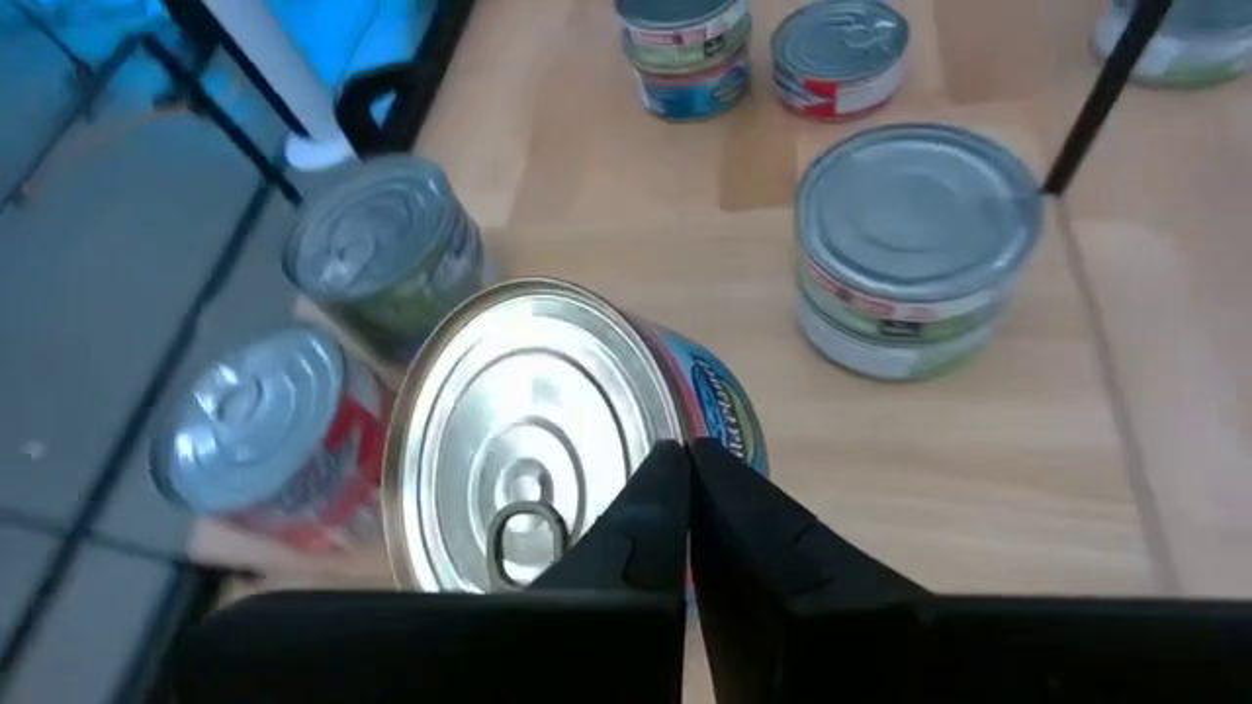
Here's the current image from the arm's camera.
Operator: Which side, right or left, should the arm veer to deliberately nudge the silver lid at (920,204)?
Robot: right
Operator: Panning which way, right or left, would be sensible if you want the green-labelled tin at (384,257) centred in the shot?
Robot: left
